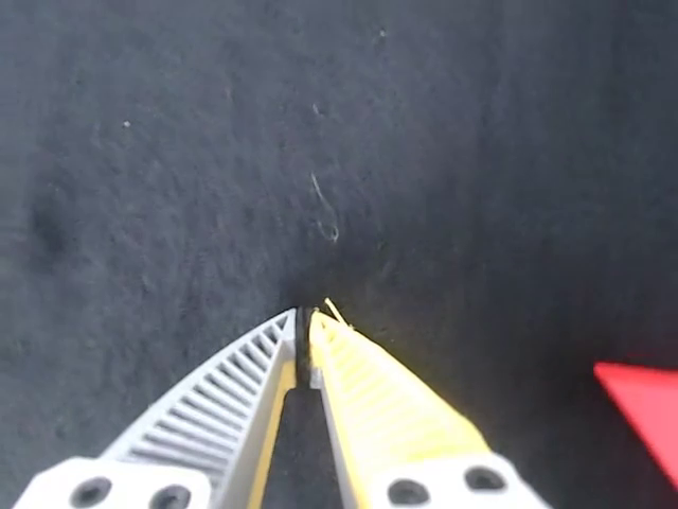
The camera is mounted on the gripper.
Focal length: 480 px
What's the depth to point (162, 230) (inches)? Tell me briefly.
From the viewpoint of this photo, point (162, 230) is 6.1 in away.
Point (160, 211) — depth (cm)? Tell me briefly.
Measured from the camera, point (160, 211) is 15.4 cm away.
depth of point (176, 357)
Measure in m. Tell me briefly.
Point (176, 357) sits 0.164 m from the camera.
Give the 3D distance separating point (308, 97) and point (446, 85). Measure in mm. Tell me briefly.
The distance from point (308, 97) to point (446, 85) is 41 mm.
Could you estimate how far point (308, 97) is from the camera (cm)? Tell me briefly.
The z-distance from the camera to point (308, 97) is 14.5 cm.
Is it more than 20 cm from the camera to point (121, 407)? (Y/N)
N
